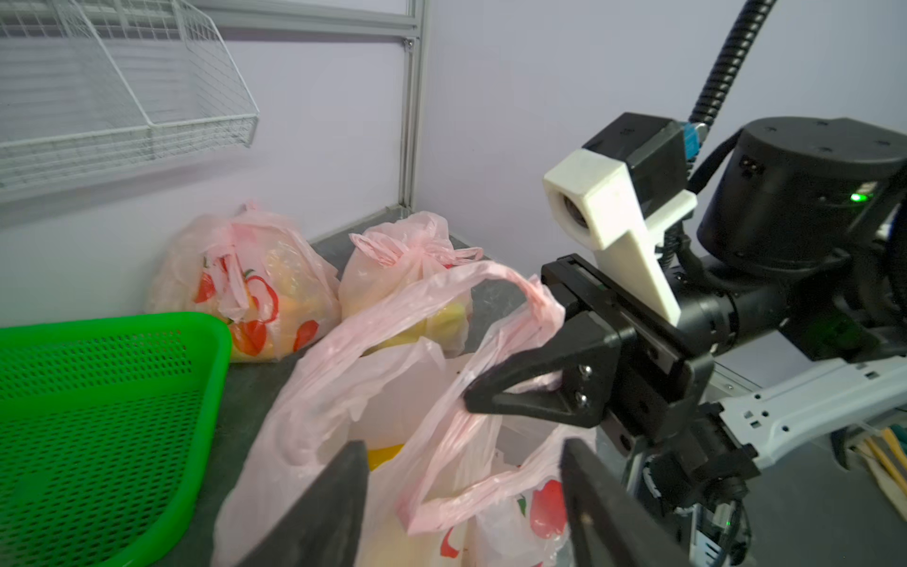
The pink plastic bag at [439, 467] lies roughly 75 mm from the fingertips.
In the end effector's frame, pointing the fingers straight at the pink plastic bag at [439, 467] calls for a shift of 9 mm to the left and 62 mm down.
